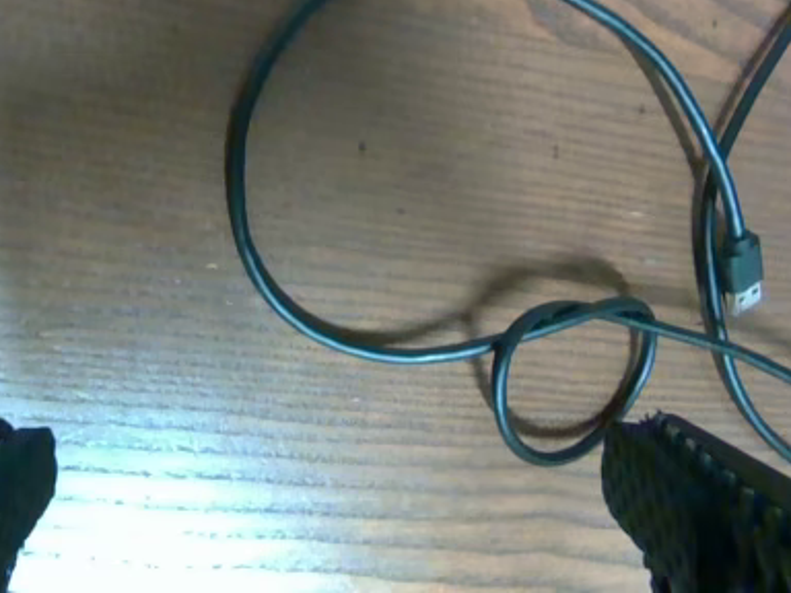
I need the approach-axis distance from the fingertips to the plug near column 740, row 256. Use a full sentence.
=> Measured along the approach axis, the fingertips are short of the plug near column 740, row 256 by 5.1 in.
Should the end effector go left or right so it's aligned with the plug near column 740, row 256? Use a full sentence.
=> From the hand's current position, the plug near column 740, row 256 is to the right.
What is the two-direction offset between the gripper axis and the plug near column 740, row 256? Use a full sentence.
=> The in-plane displacement from the gripper axis to the plug near column 740, row 256 amounts to 5.6 in to the right and 1.5 in down.
